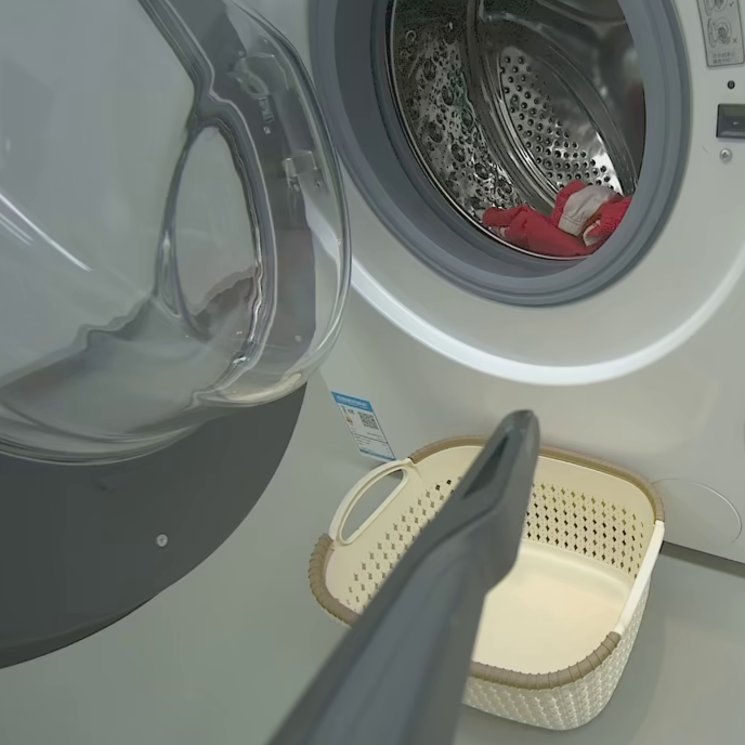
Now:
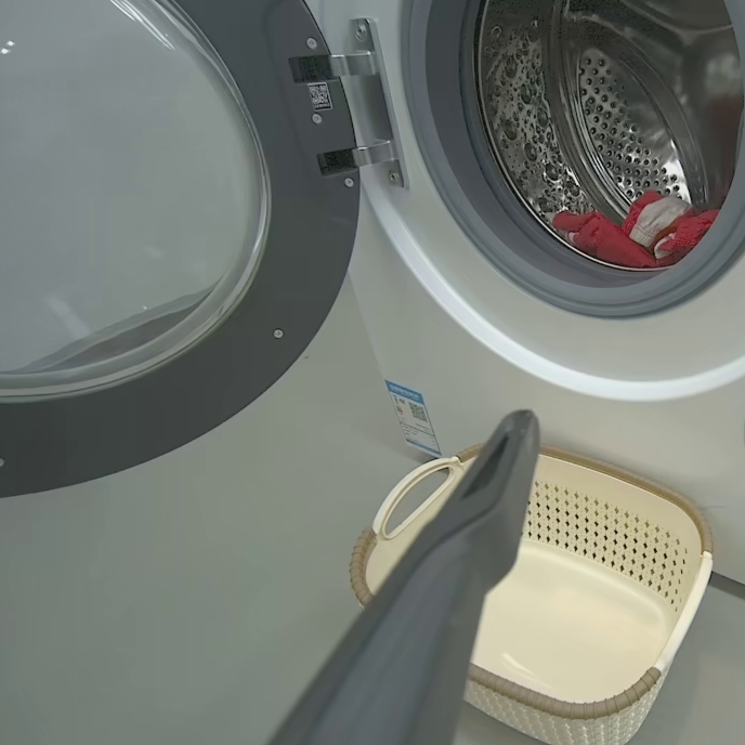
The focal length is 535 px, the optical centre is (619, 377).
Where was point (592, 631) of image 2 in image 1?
[559, 614]
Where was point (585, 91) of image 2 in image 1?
[508, 89]
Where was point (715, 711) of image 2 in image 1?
[681, 674]
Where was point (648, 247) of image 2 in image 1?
[577, 235]
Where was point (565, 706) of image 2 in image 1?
[530, 678]
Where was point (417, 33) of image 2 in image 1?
[325, 40]
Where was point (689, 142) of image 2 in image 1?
[613, 132]
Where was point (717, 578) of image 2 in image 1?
[669, 546]
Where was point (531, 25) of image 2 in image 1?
[446, 27]
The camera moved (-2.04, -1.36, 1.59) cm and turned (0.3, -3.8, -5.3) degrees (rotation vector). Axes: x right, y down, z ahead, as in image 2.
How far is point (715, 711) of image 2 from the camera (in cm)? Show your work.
In image 1: (681, 674)
Lens distortion: small
Corrected for the turn = (681, 674) rotated by (-0.3, 3.8, 5.3) degrees = (689, 686)
Disparity in x = 689 - 715 = -26 px
Pixels from centre = 689 - 619 = 70 px
Depth = (focal length * move right - pixels from centre * move ahead) / disparity = (535 * (-2.04) - 70 * 1.59) / (-26) = (-1091.4 - 111.3) / (-26) = -1202.7 / (-26) = 46.3 cm
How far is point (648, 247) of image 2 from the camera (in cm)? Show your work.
In image 1: (577, 235)
Lens distortion: small
Corrected for the turn = (577, 235) rotated by (-0.3, 3.8, 5.3) degrees = (626, 237)
Disparity in x = 626 - 648 = -22 px
Pixels from centre = 626 - 619 = 7 px
Depth = (focal length * move right - pixels from centre * move ahead) / disparity = (535 * (-2.04) - 7 * 1.59) / (-22) = (-1091.4 - 11.13) / (-22) = -1102.53 / (-22) = 50.1 cm
